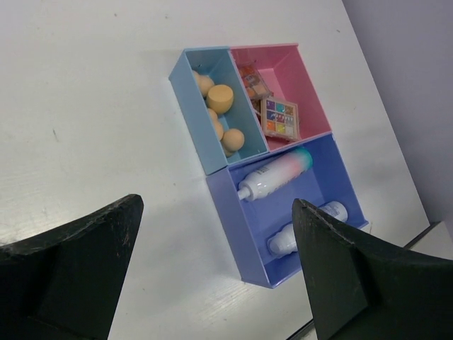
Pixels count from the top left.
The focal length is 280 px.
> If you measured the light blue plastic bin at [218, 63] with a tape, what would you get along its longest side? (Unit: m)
~0.18 m
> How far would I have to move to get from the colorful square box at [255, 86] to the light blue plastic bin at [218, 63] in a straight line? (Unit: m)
~0.07 m
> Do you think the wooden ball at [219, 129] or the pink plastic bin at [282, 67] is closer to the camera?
the wooden ball
